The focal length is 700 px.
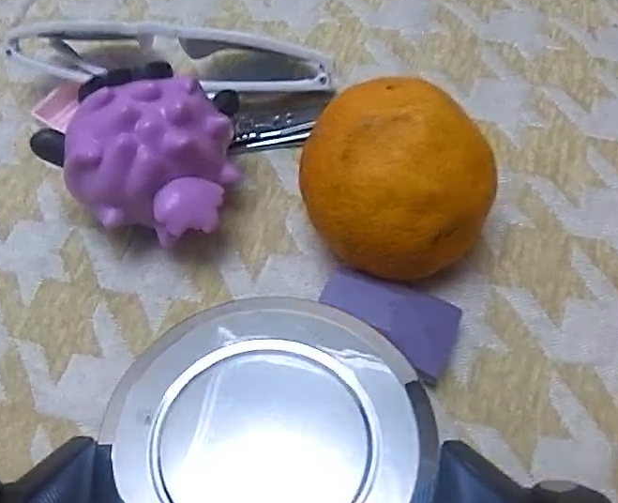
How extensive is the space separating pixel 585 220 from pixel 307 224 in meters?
0.090

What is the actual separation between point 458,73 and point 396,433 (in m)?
0.165

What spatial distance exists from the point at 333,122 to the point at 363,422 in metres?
0.085

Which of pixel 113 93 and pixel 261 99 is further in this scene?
pixel 261 99

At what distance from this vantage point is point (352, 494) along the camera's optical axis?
0.121 meters

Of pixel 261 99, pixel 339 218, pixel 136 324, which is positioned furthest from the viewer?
pixel 261 99

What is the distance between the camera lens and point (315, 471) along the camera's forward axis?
12.2 cm

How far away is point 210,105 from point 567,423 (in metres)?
0.137

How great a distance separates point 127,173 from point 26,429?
0.081m

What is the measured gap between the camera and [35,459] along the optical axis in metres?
0.184

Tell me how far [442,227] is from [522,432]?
0.196 ft

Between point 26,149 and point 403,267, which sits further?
point 26,149

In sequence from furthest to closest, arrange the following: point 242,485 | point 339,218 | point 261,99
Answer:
point 261,99 > point 339,218 > point 242,485

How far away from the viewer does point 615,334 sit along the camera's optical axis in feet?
0.627

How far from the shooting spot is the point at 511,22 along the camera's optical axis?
0.266 meters

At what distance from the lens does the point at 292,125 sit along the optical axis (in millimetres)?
238

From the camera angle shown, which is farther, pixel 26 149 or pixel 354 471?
pixel 26 149

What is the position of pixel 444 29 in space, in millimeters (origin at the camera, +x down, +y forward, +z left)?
(-89, 266, -55)

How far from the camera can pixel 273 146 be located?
23.7 cm

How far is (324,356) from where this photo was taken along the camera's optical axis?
134 millimetres

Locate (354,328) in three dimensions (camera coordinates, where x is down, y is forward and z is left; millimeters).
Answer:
(15, 137, -9)

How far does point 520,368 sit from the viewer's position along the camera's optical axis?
0.618 feet

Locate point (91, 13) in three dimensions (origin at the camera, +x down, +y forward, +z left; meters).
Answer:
(-0.108, 0.292, 0.097)
